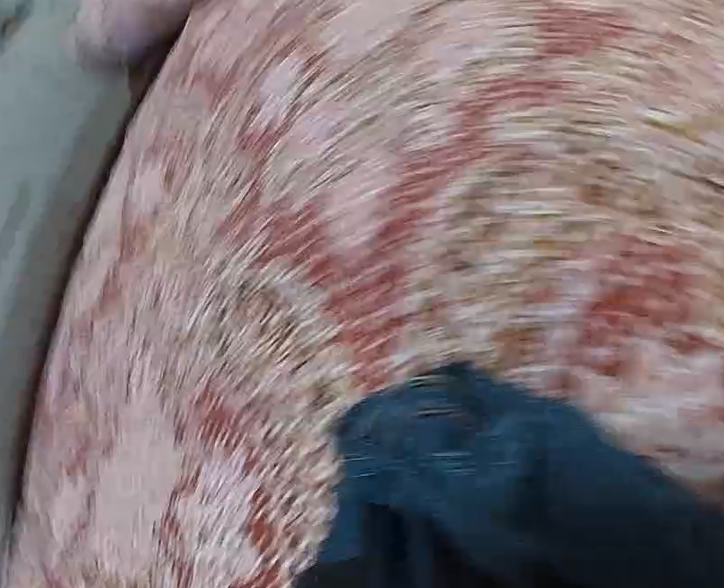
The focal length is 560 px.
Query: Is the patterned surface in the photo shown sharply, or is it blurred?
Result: The patterned surface is blurred, with streaks across it.
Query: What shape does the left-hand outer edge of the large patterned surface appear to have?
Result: A gentle curve
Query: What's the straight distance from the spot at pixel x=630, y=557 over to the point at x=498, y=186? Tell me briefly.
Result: Just about 10.7 cm.
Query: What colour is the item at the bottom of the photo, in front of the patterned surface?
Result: Dark blue
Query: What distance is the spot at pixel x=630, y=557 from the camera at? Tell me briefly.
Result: Looks like 8.3 cm.
